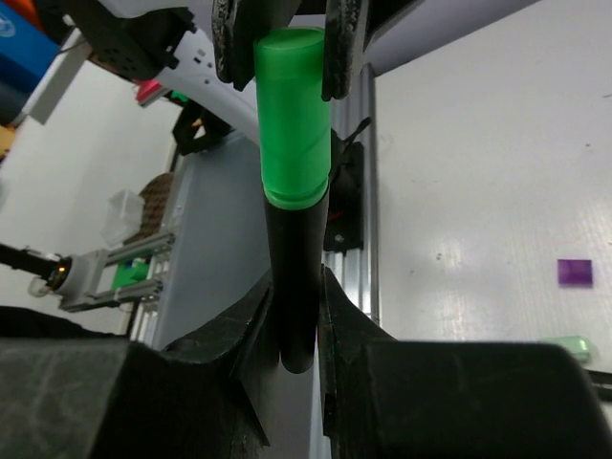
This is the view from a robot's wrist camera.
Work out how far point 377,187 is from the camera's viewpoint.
23.8 inches.

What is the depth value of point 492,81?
22.0 inches.

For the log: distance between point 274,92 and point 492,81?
23.4 inches.

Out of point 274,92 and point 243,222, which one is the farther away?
Point 243,222.

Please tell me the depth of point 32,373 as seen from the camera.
1.3 inches.

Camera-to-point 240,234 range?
29.7 inches.

